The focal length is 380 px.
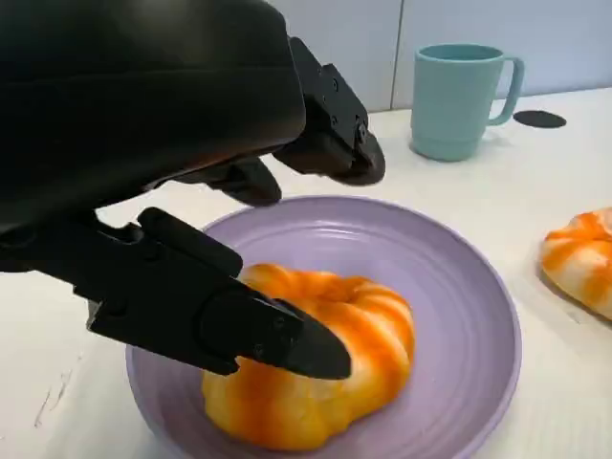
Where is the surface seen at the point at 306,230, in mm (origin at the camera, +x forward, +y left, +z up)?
(268, 3, 0)

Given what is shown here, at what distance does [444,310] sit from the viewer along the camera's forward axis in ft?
0.702

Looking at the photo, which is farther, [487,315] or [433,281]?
[433,281]

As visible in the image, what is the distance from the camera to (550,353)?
0.197 m

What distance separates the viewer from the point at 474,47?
33.5 cm

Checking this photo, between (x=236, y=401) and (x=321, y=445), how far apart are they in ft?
0.130

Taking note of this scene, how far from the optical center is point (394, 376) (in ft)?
0.518

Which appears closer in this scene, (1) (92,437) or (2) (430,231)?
(1) (92,437)

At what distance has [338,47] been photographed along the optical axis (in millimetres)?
412

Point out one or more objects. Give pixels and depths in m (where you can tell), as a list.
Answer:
- plate (469, 287): 0.216 m
- bread (355, 354)

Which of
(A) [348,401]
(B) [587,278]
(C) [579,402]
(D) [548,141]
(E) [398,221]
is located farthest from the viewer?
(D) [548,141]

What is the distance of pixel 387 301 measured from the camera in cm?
17.7

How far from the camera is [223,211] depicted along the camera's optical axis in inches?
12.52

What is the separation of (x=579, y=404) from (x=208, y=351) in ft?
0.589

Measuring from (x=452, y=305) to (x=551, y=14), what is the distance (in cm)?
42.4

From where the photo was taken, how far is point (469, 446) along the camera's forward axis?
5.24 inches

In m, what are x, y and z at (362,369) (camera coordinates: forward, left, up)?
(0.152, -0.021, -0.056)

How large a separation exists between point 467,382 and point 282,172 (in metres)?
0.257
